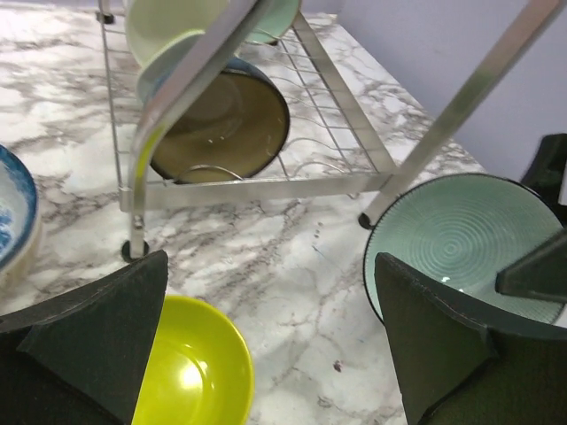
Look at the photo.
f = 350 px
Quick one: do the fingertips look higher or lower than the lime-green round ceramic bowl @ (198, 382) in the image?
In the image, the fingertips appear higher than the lime-green round ceramic bowl @ (198, 382).
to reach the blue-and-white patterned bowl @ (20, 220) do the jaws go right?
no
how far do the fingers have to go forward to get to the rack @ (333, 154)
Something like 0.296 metres.
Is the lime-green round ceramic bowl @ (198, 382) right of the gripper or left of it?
The lime-green round ceramic bowl @ (198, 382)? left.
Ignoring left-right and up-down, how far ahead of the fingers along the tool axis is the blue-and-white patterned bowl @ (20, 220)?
Looks like 0.068 metres.
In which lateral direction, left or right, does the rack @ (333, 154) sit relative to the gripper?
Hmm, right.
